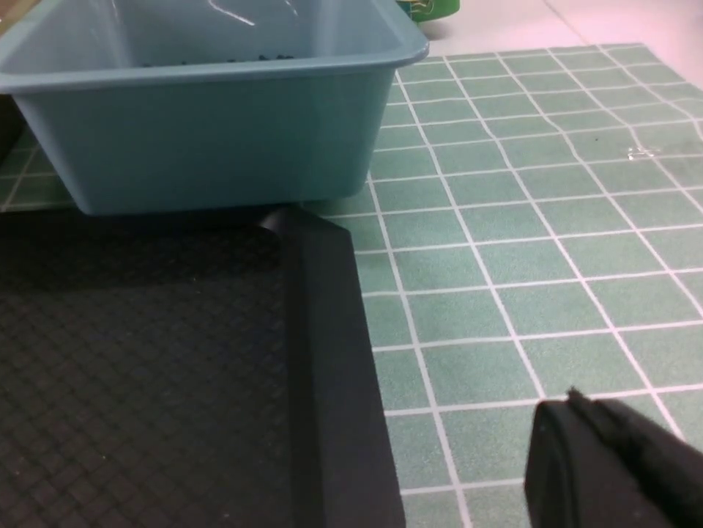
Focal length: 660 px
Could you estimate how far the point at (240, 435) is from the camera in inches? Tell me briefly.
It's 10.8 in away.
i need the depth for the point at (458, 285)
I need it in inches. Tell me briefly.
Somewhere near 14.1 in.
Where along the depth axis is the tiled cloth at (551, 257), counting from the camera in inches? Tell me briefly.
Its depth is about 14.9 in.
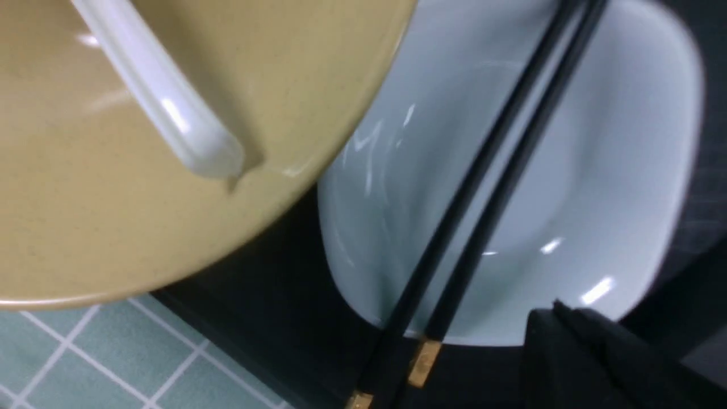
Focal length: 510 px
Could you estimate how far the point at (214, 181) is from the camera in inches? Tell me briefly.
It's 5.6 in away.
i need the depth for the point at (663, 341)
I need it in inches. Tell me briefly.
Somewhere near 8.4 in.
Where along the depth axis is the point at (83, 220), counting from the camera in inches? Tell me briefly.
Its depth is about 5.8 in.
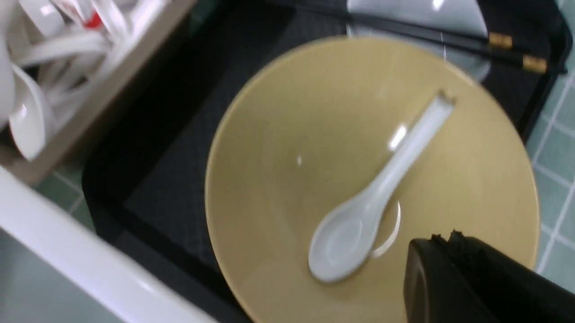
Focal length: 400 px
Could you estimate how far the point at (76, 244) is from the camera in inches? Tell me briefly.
It's 7.9 in away.
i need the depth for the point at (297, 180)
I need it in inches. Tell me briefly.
Somewhere near 13.4 in.
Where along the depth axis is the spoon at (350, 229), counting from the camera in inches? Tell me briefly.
Its depth is about 13.0 in.
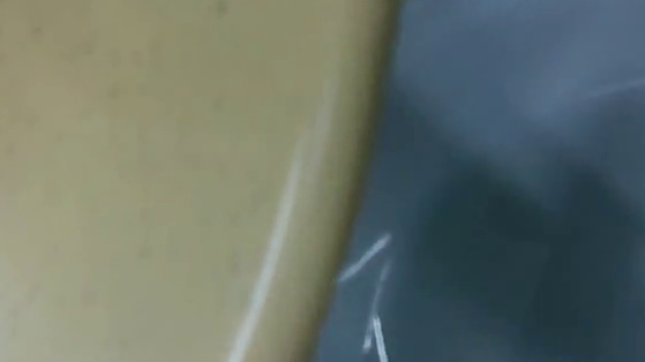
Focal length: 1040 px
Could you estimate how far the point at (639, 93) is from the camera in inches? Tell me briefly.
It's 5.4 in away.
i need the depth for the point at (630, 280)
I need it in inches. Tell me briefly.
Somewhere near 5.7 in.
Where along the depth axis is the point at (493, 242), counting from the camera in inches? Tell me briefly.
Its depth is about 5.7 in.
